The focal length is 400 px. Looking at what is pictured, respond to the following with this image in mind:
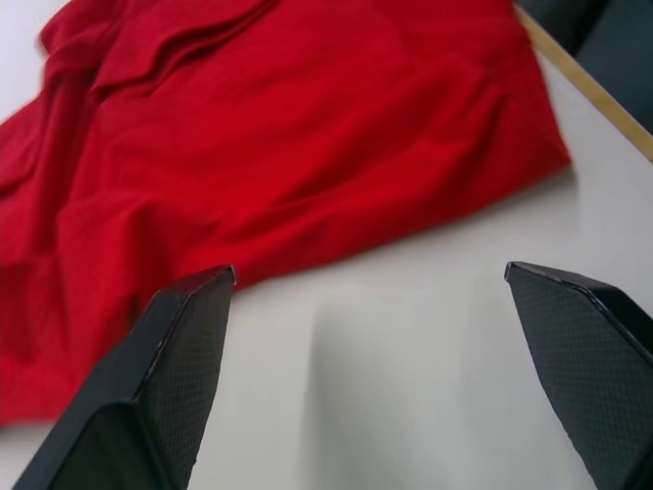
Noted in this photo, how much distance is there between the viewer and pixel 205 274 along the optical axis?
0.294 feet

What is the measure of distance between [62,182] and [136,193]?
0.06 metres

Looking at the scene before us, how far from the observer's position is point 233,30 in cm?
21.8

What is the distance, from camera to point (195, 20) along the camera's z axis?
0.23 meters

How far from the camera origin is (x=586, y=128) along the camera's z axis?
136 mm

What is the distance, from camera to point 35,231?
0.593ft

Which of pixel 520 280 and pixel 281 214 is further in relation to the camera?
pixel 281 214

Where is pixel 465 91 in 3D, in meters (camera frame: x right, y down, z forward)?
(0.049, -0.054, 0.140)

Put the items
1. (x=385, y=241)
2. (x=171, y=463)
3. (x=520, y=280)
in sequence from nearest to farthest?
(x=171, y=463) → (x=520, y=280) → (x=385, y=241)

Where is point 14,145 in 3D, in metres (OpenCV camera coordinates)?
(-0.184, -0.058, 0.233)

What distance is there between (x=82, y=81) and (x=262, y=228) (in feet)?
0.56

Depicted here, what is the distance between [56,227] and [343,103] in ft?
0.45

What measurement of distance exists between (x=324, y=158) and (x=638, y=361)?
110 mm

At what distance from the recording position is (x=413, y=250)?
0.439 ft

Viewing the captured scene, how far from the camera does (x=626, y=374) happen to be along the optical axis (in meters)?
0.06

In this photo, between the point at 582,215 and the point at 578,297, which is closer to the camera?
the point at 578,297

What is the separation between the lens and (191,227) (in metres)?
0.15

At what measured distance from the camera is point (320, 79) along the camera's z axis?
0.17m

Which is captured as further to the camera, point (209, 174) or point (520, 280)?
point (209, 174)

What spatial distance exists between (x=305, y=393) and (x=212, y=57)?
178 mm

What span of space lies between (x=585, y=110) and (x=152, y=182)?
6.93 inches

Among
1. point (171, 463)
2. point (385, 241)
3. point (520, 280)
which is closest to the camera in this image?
point (171, 463)

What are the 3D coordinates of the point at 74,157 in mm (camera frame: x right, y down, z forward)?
(-130, -45, 205)
